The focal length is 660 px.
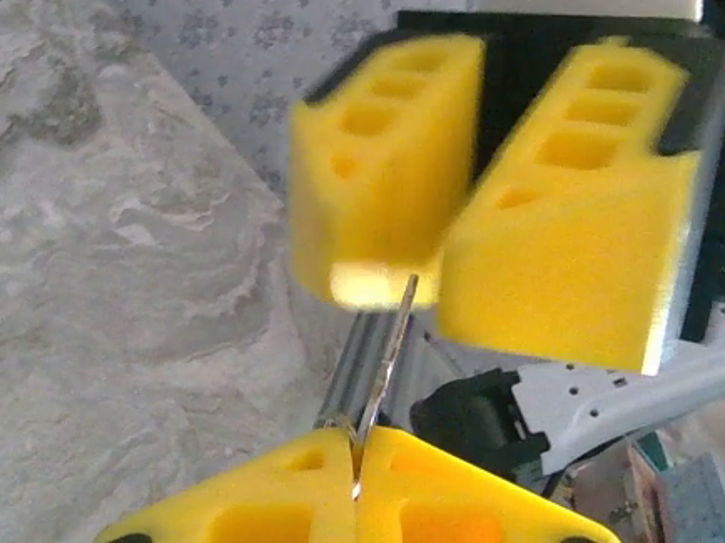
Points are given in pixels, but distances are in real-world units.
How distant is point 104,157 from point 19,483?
0.888ft

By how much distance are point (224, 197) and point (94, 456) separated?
316 mm

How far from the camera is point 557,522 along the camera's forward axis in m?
0.069

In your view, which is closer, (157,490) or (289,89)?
(157,490)

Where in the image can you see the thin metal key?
[375, 365]

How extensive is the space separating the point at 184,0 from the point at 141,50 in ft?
0.243

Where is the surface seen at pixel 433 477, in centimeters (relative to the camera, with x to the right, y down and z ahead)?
(0.8, 2.4, 7.8)

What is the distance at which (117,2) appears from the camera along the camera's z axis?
0.677 metres

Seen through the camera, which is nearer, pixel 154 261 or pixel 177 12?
pixel 154 261

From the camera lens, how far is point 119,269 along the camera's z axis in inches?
17.67

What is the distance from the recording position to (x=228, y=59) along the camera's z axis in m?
0.680

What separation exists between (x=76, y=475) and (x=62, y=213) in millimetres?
181

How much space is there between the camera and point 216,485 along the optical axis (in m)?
0.075

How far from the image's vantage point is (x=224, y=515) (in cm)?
7.2

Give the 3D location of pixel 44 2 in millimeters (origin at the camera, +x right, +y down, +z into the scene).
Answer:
(-284, -239, 552)

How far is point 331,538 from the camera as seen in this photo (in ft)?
0.215

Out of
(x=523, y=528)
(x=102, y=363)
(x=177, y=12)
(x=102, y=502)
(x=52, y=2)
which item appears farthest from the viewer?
(x=177, y=12)

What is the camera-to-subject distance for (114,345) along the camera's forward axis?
0.410m
